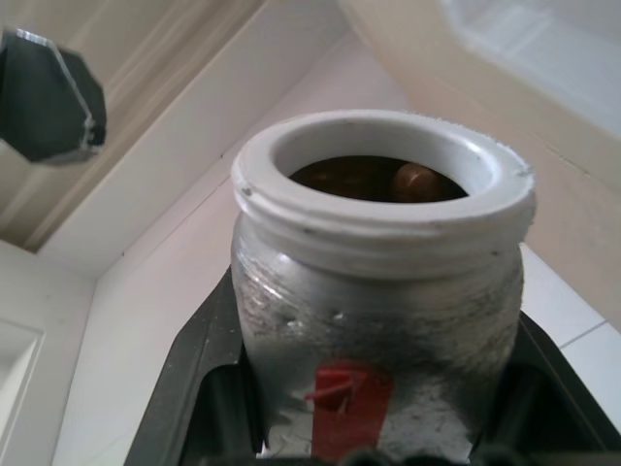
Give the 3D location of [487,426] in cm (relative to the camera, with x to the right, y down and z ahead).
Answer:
(3.0, 3.3, 6.5)

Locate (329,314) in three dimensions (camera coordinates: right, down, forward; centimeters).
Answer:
(0.3, 1.1, 5.3)

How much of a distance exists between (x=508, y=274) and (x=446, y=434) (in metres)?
0.028

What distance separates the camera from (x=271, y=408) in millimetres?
63

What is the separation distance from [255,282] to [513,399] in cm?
4.6

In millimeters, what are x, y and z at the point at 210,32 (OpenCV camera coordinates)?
(-242, -487, 913)

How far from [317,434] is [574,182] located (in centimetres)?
27.4

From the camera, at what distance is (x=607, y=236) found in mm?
278

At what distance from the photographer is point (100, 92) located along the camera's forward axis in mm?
111

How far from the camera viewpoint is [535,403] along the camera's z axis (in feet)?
0.199

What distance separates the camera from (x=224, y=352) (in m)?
0.061

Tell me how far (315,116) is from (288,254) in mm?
26

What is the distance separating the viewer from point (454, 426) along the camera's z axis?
6.1cm

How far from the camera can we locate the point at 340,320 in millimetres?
53

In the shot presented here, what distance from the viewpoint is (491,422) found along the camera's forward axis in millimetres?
64

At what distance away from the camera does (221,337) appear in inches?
2.52

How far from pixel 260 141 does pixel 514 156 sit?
0.040 m
